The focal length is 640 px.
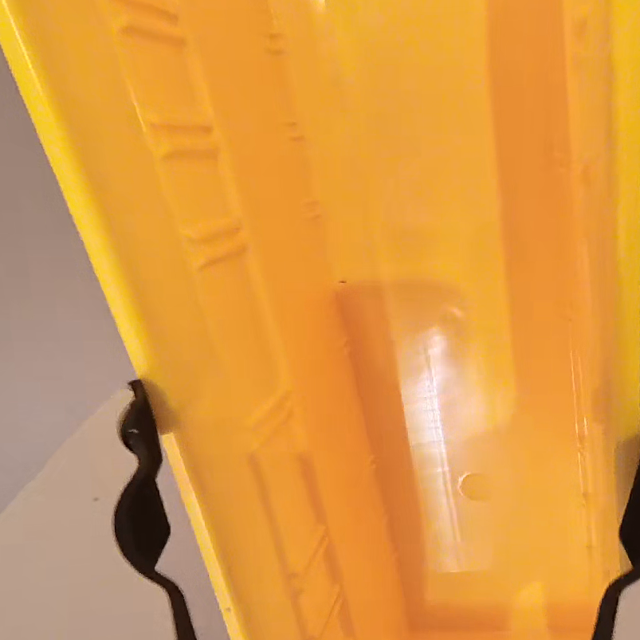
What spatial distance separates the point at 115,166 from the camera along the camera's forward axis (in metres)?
0.141

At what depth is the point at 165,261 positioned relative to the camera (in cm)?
14.9

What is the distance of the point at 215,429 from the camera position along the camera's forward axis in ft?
0.507

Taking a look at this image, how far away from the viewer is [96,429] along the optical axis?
11.5cm

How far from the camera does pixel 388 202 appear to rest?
216 millimetres

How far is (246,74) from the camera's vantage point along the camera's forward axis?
7.62 inches

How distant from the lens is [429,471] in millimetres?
241

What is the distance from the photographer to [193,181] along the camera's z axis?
6.45 inches
